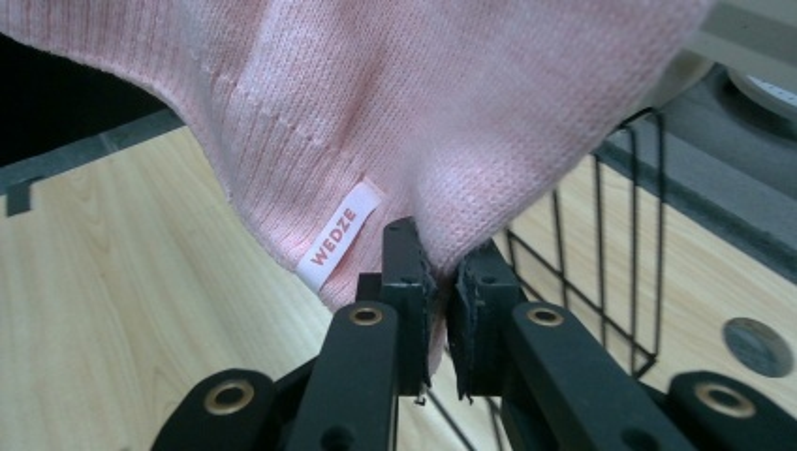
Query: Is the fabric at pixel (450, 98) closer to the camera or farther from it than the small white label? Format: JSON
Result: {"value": "closer"}
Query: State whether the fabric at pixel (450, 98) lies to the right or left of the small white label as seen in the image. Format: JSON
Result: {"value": "right"}
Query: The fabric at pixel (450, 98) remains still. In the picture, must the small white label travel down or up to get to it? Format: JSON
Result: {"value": "up"}
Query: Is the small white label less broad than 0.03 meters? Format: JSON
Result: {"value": true}
